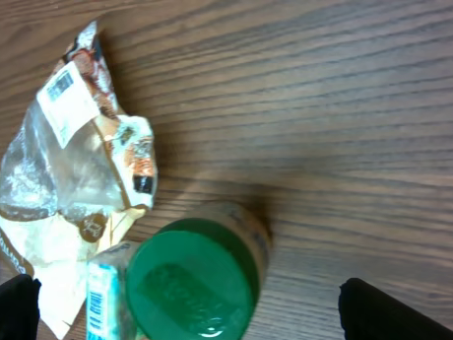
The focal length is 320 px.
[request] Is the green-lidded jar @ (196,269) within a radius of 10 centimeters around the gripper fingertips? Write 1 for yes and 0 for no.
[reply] 1
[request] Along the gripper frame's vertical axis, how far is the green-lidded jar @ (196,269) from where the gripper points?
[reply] down 3.1 centimeters
